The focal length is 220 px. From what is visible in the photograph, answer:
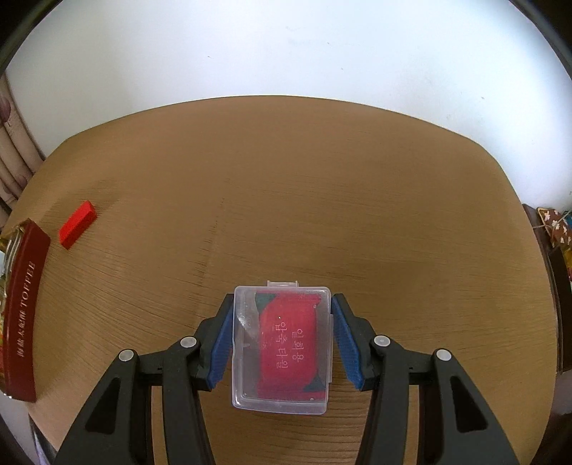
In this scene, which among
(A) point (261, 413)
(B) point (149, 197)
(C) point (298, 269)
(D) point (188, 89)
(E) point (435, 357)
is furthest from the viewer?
(D) point (188, 89)

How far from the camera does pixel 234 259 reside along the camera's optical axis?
0.183 m

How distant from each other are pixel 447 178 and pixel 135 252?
0.397m

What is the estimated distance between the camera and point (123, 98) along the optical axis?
32.8 centimetres

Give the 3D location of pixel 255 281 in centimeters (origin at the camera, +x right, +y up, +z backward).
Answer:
(-2.3, -3.0, -17.3)

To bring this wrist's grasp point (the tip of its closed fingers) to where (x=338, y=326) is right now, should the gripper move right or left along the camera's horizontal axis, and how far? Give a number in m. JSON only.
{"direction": "right", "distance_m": 0.027}

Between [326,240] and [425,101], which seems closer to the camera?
[326,240]

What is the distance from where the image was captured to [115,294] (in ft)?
0.535

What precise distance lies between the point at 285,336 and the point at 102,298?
18.9 cm

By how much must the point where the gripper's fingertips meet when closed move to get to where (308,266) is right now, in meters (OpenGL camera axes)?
(0.019, 0.018, -0.050)

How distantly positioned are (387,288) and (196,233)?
7.00 inches

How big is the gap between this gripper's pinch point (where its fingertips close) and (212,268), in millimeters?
80

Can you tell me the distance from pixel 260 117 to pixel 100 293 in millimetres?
320

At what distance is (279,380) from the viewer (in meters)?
0.101

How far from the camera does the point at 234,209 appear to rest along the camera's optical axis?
209 millimetres

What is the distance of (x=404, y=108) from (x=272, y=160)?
0.274 meters

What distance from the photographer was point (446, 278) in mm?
168

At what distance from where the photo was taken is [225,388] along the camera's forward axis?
13.0cm

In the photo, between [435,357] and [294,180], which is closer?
[435,357]

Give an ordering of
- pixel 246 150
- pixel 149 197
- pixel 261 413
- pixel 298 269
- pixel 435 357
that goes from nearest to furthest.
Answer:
pixel 435 357 < pixel 261 413 < pixel 298 269 < pixel 149 197 < pixel 246 150

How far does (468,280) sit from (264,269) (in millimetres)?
205

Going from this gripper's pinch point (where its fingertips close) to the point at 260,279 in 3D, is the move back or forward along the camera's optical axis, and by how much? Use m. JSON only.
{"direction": "forward", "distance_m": 0.044}

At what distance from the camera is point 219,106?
33.3cm

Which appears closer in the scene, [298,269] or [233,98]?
[298,269]

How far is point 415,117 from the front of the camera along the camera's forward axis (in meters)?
0.305

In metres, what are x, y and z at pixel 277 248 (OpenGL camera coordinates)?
(-0.005, -0.004, -0.188)

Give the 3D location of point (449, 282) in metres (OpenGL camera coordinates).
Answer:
(0.159, -0.038, -0.166)
